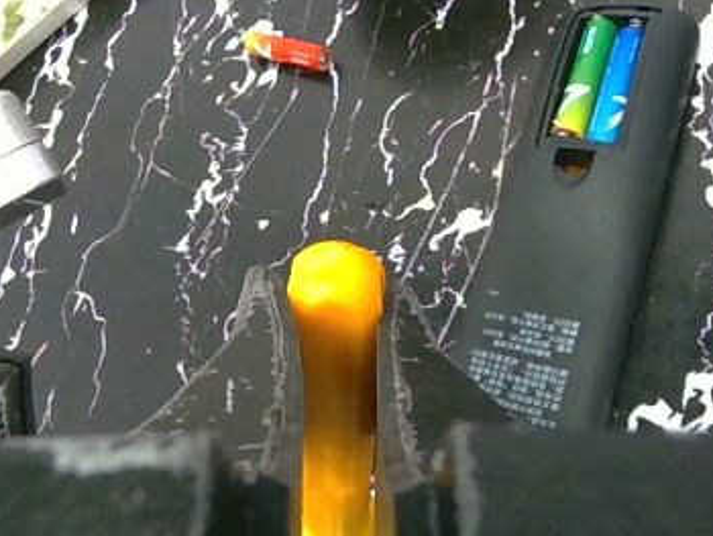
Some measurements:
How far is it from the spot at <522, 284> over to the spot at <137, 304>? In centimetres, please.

16.0 centimetres

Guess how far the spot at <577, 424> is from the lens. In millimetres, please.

208 millimetres

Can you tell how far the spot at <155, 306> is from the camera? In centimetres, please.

31.1 centimetres

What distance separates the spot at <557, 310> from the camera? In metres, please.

0.221 metres

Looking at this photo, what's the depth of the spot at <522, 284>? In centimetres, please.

22.8 centimetres

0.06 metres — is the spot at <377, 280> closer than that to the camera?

no

